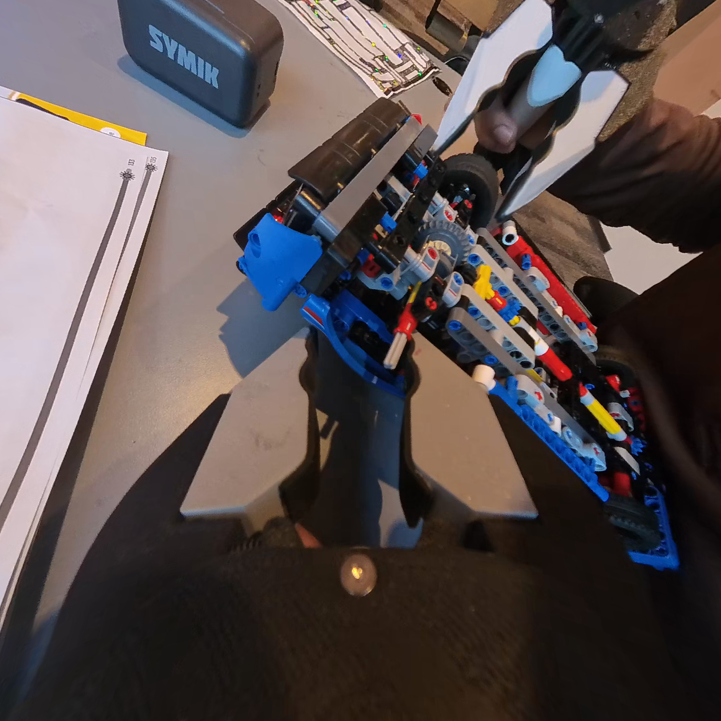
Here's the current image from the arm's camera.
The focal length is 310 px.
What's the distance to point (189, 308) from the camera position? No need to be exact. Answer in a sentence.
From the viewpoint of this photo, point (189, 308) is 0.15 m away.
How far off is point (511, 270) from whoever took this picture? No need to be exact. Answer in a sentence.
As far as I can tell, point (511, 270) is 0.16 m from the camera.
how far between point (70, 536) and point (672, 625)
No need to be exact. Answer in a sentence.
The 3D distance between point (70, 536) and point (672, 625) comes to 0.29 m.
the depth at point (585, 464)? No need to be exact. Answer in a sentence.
Point (585, 464) is at a depth of 0.14 m.
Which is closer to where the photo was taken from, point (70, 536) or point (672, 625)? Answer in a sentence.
In this photo, of point (70, 536) and point (672, 625), the one closer to the camera is point (70, 536).
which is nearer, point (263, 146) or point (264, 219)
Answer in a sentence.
Out of point (263, 146) and point (264, 219), closest to the camera is point (264, 219).
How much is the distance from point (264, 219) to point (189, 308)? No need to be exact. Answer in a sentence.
The vector from point (264, 219) to point (189, 308) has a length of 0.08 m.
